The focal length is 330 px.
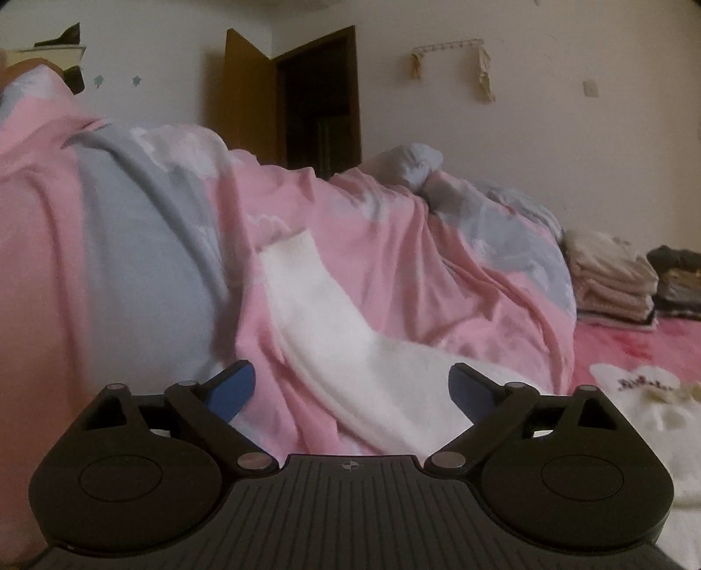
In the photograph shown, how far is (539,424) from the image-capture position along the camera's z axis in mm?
80

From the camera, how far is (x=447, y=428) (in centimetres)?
24.0

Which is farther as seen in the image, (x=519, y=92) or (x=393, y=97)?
(x=393, y=97)

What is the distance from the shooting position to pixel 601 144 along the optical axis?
44.85 inches

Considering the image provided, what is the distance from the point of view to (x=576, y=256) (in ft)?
1.97

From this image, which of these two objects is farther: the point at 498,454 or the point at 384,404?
the point at 384,404

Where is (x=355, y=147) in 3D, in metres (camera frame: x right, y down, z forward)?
(0.017, -0.891, 1.970)

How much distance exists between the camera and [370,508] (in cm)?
4.9

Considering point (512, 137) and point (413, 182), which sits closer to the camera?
point (413, 182)

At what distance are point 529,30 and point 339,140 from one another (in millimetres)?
1458

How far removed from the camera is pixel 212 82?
5.965 feet

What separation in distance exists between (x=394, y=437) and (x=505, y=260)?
35.6 cm

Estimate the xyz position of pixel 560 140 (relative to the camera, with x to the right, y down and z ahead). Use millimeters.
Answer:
(1032, -721, 1267)

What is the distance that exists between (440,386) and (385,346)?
0.207 ft

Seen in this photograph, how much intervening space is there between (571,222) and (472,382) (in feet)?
5.44

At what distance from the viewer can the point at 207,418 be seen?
7.6cm

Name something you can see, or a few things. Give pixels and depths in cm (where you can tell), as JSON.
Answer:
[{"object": "dark doorway", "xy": [322, 101], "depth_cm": 211.0}, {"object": "pink bed sheet", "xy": [631, 347]}, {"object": "white sleeve", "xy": [346, 347], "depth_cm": 25.2}]

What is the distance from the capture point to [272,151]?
7.429 ft
